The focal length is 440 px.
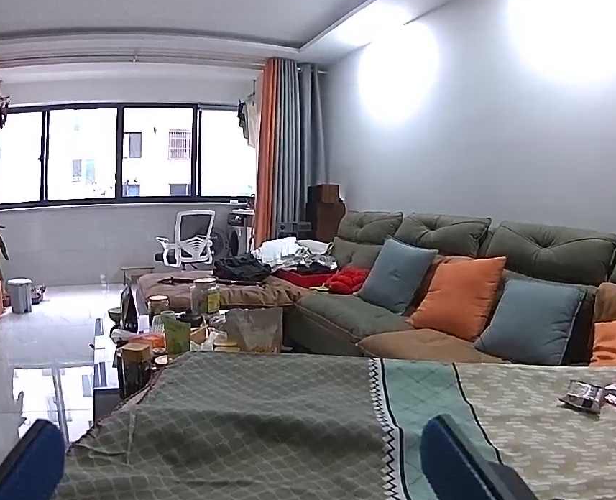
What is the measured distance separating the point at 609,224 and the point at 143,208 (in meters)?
4.39

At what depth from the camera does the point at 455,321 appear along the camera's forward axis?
1.84m

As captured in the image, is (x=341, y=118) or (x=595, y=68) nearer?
(x=595, y=68)

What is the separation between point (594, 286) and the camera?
57.83 inches

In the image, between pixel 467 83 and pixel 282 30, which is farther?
pixel 282 30

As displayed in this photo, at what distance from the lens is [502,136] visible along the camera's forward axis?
7.281 ft

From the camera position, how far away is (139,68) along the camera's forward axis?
385.6 centimetres

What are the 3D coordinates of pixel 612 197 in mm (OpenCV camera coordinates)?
(1352, -263, 1608)

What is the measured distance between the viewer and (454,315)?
73.12 inches

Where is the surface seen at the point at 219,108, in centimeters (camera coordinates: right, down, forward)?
(-101.5, -171.2, 507.2)

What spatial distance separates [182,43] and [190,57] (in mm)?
275

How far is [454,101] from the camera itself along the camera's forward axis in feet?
8.42

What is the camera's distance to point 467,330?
177.3cm

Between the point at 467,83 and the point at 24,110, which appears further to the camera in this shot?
the point at 24,110

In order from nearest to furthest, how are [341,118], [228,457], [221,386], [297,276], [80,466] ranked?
[80,466], [228,457], [221,386], [297,276], [341,118]

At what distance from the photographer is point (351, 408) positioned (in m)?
0.37

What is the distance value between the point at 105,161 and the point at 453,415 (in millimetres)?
4976

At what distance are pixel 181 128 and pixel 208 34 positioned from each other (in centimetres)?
178.9

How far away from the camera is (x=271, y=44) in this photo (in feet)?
11.76

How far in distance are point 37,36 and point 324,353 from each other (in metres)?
3.19

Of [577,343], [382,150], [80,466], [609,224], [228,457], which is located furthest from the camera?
[382,150]

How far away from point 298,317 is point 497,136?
59.12 inches

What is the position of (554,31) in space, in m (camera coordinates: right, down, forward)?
(1.288, -1.132, 1.808)
